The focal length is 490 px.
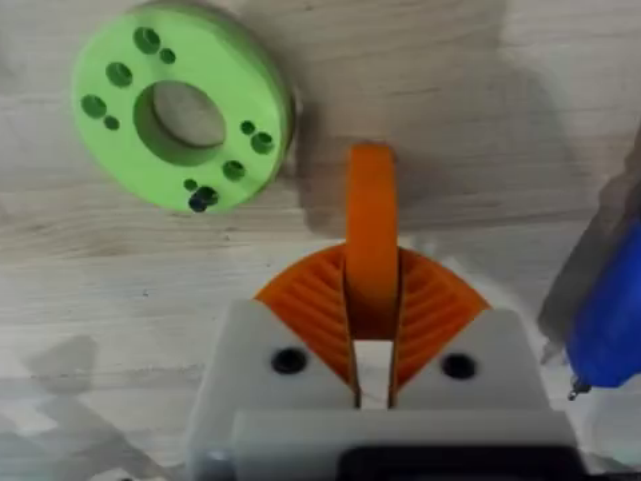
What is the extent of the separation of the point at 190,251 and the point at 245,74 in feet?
0.37

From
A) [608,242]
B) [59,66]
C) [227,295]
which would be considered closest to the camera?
[59,66]

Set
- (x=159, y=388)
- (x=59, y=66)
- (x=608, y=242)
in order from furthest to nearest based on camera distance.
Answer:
1. (x=159, y=388)
2. (x=608, y=242)
3. (x=59, y=66)

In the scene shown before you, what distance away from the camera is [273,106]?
20.1 centimetres

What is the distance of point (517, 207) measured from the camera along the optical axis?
0.788 ft

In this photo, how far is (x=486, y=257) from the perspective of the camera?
10.21 inches

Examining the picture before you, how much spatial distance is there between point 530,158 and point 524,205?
0.085ft

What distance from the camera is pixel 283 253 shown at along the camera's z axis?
268 millimetres

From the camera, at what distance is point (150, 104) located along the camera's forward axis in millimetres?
220

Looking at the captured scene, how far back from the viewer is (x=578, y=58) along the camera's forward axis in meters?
0.20

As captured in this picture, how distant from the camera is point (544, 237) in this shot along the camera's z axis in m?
0.25

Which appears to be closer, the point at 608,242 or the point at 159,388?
the point at 608,242

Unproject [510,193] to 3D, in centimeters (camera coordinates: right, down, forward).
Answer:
(9.5, -2.4, 23.6)

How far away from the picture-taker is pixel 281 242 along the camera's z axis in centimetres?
26.5

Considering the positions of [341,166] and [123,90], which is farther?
[341,166]

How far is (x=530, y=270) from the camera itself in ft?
0.86

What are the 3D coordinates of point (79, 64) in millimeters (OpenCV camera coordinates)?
(-93, -69, 198)

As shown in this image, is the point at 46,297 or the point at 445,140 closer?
the point at 445,140

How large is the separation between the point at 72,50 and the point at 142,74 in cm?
4.2

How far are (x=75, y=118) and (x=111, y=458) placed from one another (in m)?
0.29

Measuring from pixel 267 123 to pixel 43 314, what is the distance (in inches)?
7.87

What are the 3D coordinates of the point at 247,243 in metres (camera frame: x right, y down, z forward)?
(-0.039, 0.002, 0.267)

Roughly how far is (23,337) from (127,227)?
0.12m
